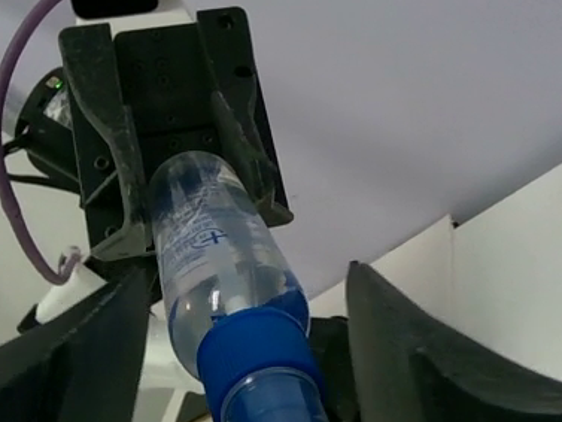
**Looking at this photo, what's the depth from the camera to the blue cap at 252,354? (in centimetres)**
10.6 centimetres

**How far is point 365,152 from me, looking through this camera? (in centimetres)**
68.3 centimetres

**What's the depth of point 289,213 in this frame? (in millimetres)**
231 millimetres

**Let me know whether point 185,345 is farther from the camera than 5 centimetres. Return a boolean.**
True

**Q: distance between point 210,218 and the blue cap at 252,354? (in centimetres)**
4.9 centimetres

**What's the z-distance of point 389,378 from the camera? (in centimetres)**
10.0 centimetres

